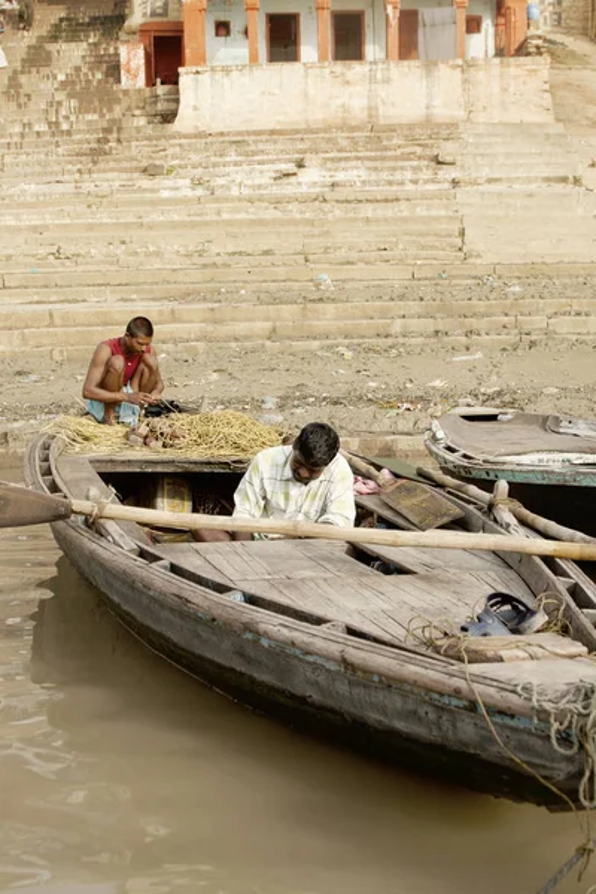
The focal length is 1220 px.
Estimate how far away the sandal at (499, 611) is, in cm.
461.3
